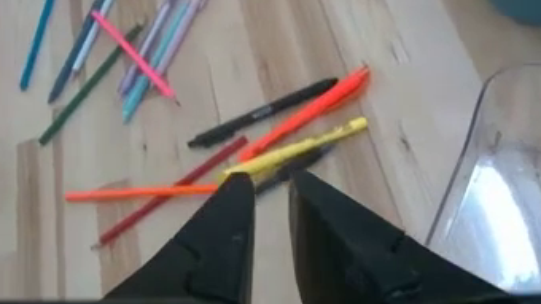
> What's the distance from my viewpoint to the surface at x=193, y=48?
19.9in
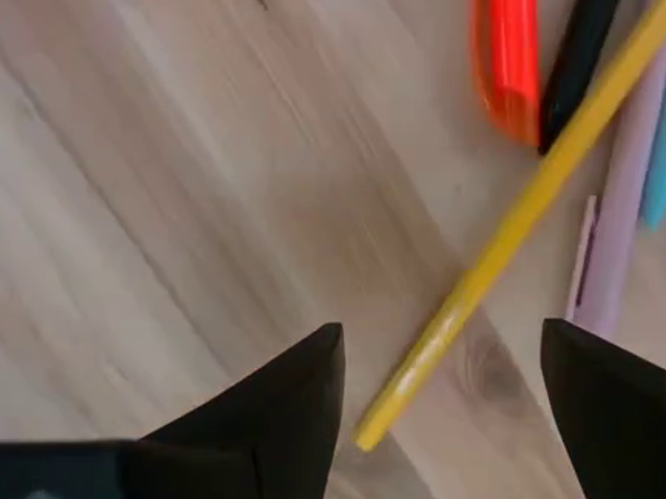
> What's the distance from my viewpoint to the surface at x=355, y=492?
6.1in
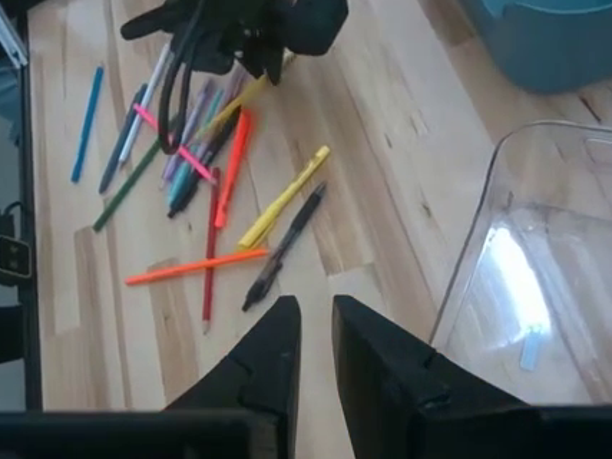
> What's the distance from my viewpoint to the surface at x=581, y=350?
13.9in
